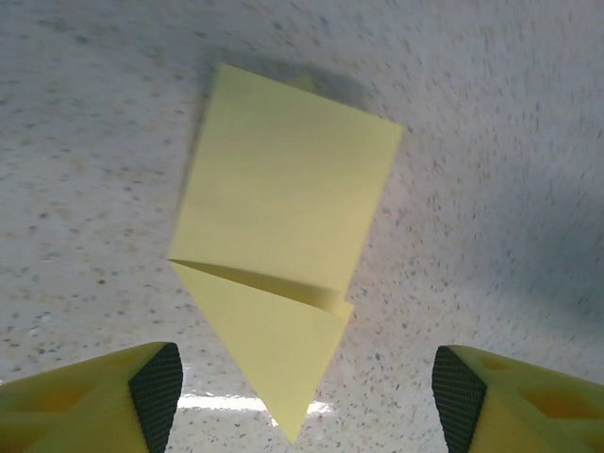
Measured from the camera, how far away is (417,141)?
0.23 meters

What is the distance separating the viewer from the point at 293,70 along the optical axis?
19.3 cm

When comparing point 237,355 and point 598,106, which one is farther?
point 598,106

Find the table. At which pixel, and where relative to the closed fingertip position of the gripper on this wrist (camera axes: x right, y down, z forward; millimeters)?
[510,142], offset (143, -93, 160)

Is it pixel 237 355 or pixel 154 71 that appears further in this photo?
pixel 237 355

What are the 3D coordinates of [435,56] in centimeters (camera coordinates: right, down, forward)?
(8.2, -10.4, 22.3)

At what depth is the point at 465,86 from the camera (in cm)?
23.4

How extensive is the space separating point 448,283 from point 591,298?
0.16m

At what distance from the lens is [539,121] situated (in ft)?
0.86

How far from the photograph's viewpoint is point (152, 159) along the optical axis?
0.17 metres

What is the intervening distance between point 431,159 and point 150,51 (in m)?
0.17

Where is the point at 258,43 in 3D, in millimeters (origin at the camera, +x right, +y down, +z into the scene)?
(-22, -92, 185)

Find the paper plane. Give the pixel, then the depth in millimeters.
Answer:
(284, 256), 191 millimeters

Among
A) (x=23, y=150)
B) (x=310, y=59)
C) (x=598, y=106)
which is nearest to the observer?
(x=23, y=150)

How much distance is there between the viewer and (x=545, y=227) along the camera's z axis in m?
0.28

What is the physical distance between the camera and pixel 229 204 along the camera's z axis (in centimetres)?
18.7

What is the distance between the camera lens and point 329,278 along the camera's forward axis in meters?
0.19

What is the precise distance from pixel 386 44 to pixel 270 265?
0.467 feet

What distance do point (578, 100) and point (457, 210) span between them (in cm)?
13.8
